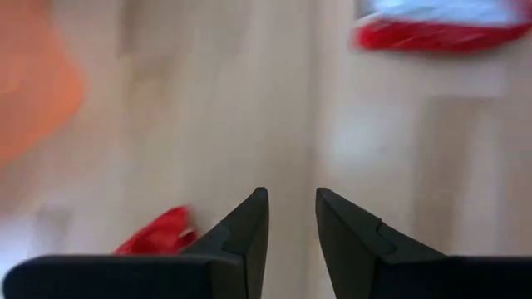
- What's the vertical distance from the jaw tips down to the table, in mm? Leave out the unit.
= 39
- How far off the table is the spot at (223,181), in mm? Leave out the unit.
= 0
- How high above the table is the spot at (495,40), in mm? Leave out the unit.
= 15
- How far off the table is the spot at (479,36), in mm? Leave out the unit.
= 17
